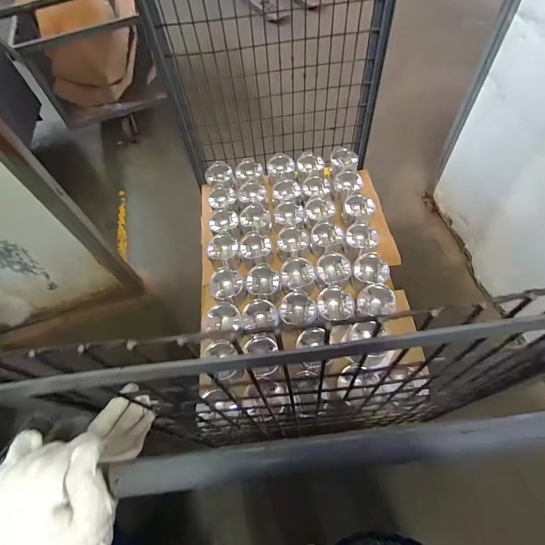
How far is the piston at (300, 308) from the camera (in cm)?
98.4
